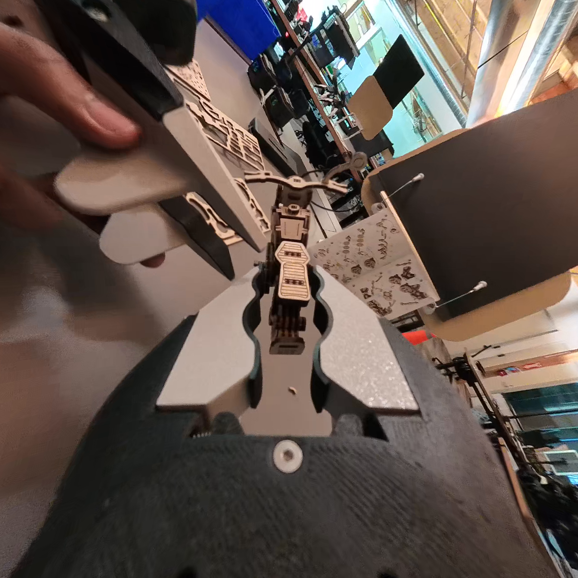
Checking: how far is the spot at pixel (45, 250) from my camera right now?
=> 149mm.
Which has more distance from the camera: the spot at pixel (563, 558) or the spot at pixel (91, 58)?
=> The spot at pixel (563, 558).
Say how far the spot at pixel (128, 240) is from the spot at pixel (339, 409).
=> 147mm.
